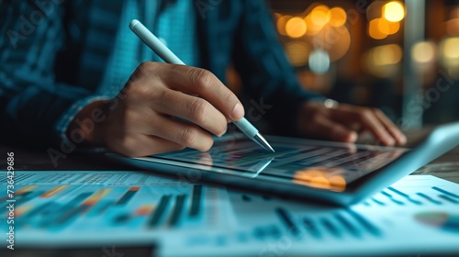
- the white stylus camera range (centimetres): 39.2
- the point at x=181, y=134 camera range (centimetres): 37.8
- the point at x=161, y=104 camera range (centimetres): 37.4
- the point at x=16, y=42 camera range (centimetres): 58.0
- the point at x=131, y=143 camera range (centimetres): 38.9
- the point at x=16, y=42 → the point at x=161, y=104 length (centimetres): 28.9
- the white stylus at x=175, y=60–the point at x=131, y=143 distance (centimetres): 7.1
